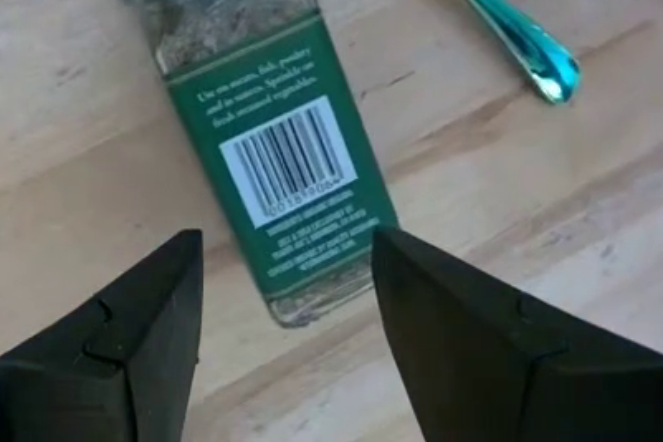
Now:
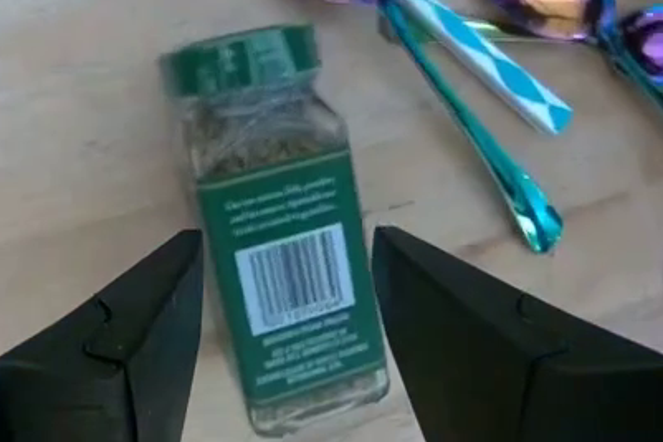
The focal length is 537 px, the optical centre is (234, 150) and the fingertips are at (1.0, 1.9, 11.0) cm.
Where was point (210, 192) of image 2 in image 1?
[180, 86]
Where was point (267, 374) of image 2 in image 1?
[278, 265]
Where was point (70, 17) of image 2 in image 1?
out of view
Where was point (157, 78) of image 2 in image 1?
out of view
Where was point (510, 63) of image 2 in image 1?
out of view
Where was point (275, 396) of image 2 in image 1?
[291, 286]
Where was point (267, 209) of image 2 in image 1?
[244, 93]
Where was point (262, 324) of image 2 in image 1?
[263, 215]
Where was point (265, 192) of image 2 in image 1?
[239, 76]
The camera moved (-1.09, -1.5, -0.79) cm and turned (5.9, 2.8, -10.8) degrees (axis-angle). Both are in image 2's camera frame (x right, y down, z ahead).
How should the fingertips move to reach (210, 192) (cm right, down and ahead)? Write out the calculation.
Same point in image 1: (180, 86)
Lens distortion: small
Without the rotation = (180, 86) rotated by (-5.9, -2.8, 10.8) degrees = (162, 130)
Parallax in y = 130 − 192 = -62 px
Pixels from centre = 130 − 150 = -20 px
Depth = (focal length × move down − pixels from centre × move ahead) ÷ parallax = (537 × (-1.5) − (-20) × (-0.79)) ÷ (-62) = (-805.5 − 15.8) ÷ (-62) = -821.3 ÷ (-62) = 13.2 cm
Right of the camera = (x − centre x) × depth ÷ focal length = (210 − 234) × 13.2 ÷ 537 = -0.6 cm
Down from the camera = (y − centre y) × depth ÷ focal length = (192 − 150) × 13.2 ÷ 537 = 1.0 cm
Offset = (right, down, depth) − fingertips = (-0.6, 1.0, 13.2) − (1.0, 1.9, 11.0) = (-1.6, -0.9, 2.2) cm
If I closed now, would that point be between the fingertips? no
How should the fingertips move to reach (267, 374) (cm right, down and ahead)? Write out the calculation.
Same point in image 1: (278, 265)
Lens distortion: small
Without the rotation = (278, 265) rotated by (-5.9, -2.8, 10.8) degrees = (224, 328)
Parallax in y = 328 − 374 = -46 px
Pixels from centre = 328 − 150 = 178 px
Depth = (focal length × move down − pixels from centre × move ahead) ÷ parallax = (537 × (-1.5) − 178 × (-0.79)) ÷ (-46) = (-805.5 − (-140.62)) ÷ (-46) = -664.88 ÷ (-46) = 14.5 cm
Right of the camera = (x − centre x) × depth ÷ focal length = (267 − 234) × 14.5 ÷ 537 = 0.9 cm
Down from the camera = (y − centre y) × depth ÷ focal length = (374 − 150) × 14.5 ÷ 537 = 6.0 cm
Offset = (right, down, depth) − fingertips = (0.9, 6.0, 14.5) − (1.0, 1.9, 11.0) = (-0.1, 4.1, 3.5) cm
If I closed now, would that point be between the fingertips? no
